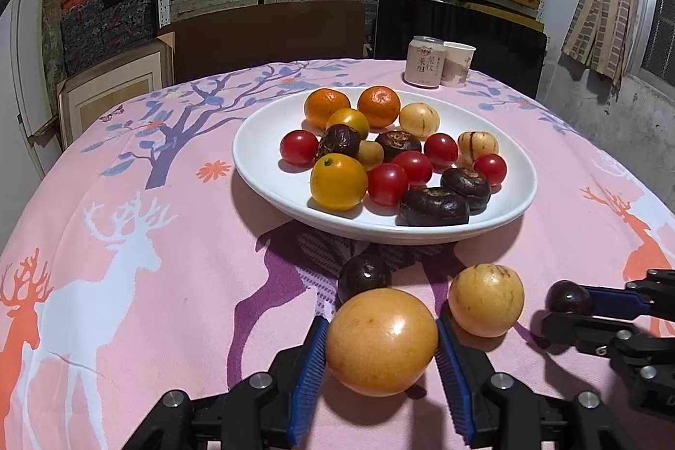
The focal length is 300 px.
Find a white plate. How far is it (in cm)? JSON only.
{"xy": [280, 183], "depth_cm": 21.2}
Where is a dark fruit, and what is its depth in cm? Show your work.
Pixel: (366, 271)
Endpoints: (338, 283), (387, 266)
Size in the image = √((387 - 338)² + (283 - 266)²) = 52 px
Actual size ≈ 2.6 cm
Distance = focal length · actual size / size in the image = 300 · 2.6 / 52 = 15.0 cm
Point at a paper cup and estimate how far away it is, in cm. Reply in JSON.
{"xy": [458, 53], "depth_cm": 44.1}
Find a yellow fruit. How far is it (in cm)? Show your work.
Pixel: (339, 181)
Endpoints: (311, 175), (366, 190)
Size in the image = √((366 - 311)² + (190 - 175)²) = 57 px
Actual size ≈ 3.6 cm
Distance = focal length · actual size / size in the image = 300 · 3.6 / 57 = 18.9 cm
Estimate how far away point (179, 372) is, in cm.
11.8
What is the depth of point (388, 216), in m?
0.204
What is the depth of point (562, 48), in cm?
115.6
